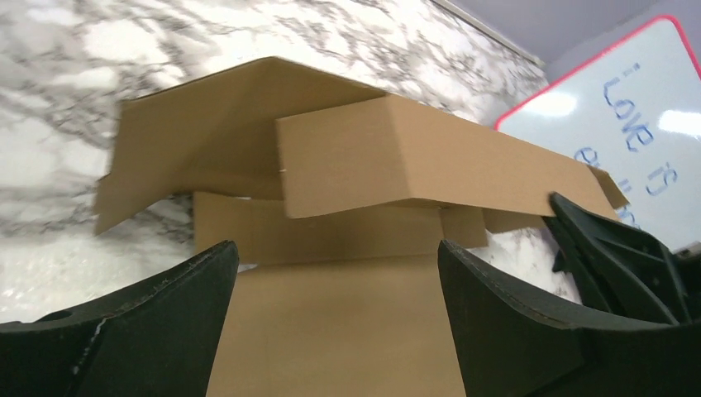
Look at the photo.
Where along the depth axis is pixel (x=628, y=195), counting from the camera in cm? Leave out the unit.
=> 58.2
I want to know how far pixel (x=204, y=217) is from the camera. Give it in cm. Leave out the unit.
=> 28.2
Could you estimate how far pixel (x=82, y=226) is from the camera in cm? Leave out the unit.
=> 23.8
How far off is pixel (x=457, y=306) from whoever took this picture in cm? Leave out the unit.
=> 12.2
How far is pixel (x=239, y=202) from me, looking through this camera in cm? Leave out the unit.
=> 30.7
